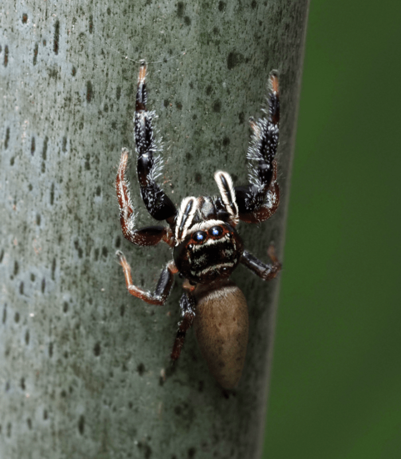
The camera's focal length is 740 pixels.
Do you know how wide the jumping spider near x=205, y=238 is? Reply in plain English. The true width of the jumping spider near x=205, y=238 is 0.7 centimeters.
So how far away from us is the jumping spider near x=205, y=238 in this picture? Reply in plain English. The distance between the lens and the jumping spider near x=205, y=238 is 3.5 centimeters.
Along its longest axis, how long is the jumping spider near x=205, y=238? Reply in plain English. The length of the jumping spider near x=205, y=238 is about 1.5 centimeters.
